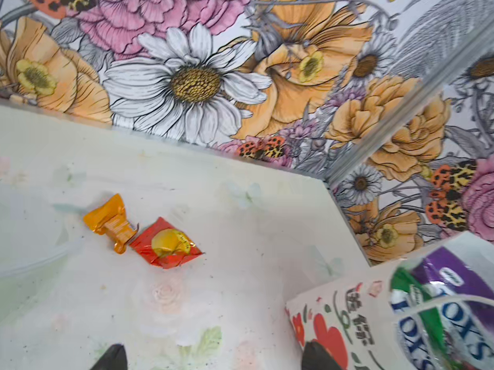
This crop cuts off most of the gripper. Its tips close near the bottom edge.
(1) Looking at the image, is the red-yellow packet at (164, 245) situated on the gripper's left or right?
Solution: Should be left.
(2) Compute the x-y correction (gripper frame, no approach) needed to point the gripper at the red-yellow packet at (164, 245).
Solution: It's 0.083 m to the left and 0.145 m down.
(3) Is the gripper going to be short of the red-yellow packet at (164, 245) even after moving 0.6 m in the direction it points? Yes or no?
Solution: no
